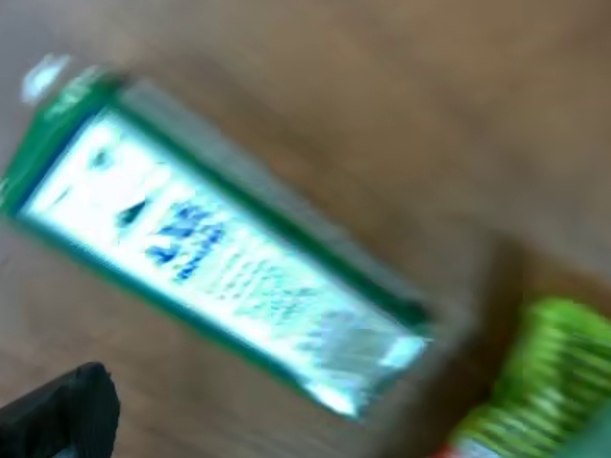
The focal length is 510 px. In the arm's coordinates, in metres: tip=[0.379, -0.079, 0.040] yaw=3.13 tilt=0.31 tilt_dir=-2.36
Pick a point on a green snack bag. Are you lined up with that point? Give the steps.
Green snack bag: at (128, 183)
Spot straight below the gripper: (344, 330)
Error right in the image: about -0.044 m
Error up in the image: about 0.035 m
Image right, in the arm's axes = (cos(yaw), sin(yaw)) = (cos(3.13), sin(3.13)) = (-1.000, 0.012)
Image up, in the arm's axes = (-sin(yaw), cos(yaw)) = (-0.012, -1.000)
Move = error right * image right + error up * image up = -0.044 * (-1.000, 0.012) + 0.035 * (-0.012, -1.000) = (0.044, -0.036) m
Target = tip + move = (0.379, -0.079) + (0.044, -0.036) = (0.423, -0.115) m
Length of the move = sqrt(0.044^2 + (-0.036)^2) = 0.057 m
Lined up (within 0.02 m)? 0.057 >= 0.02, so no
